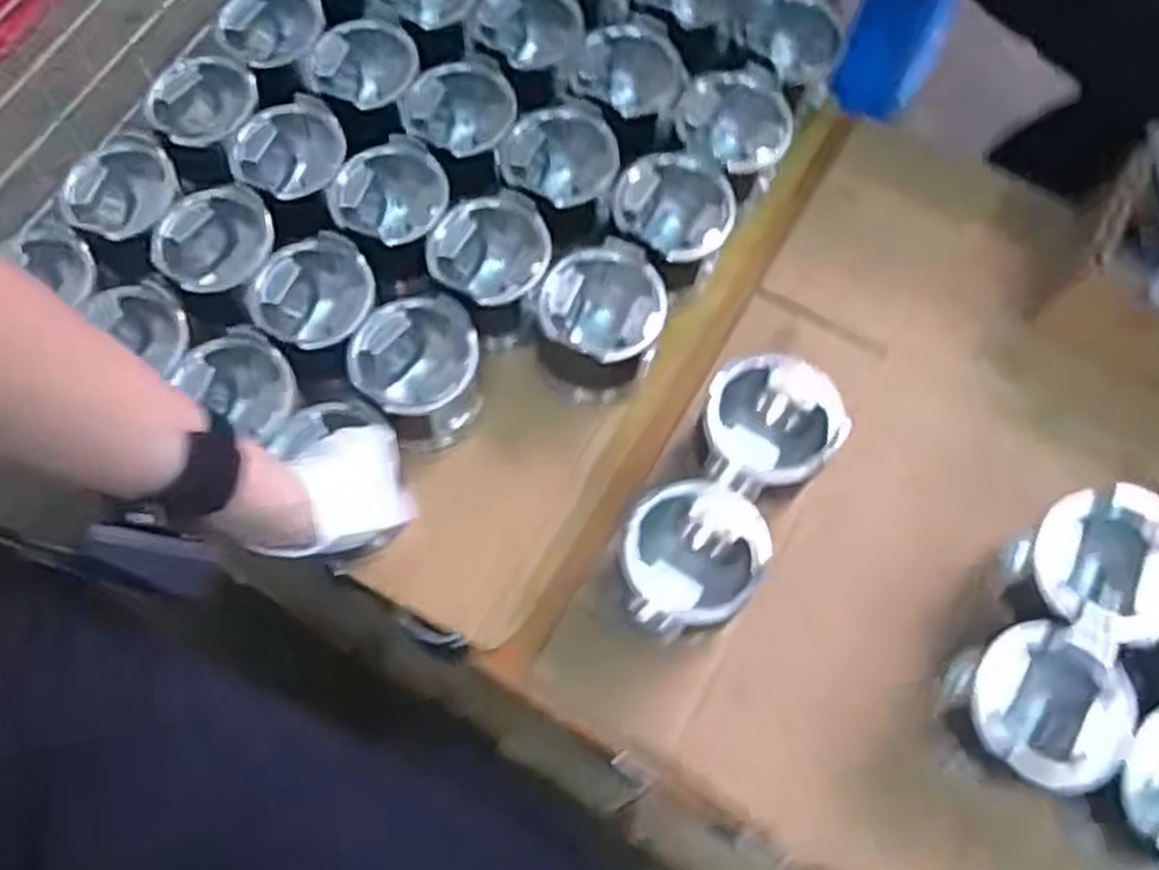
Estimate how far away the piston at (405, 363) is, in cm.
73.0
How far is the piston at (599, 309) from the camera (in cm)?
73.8
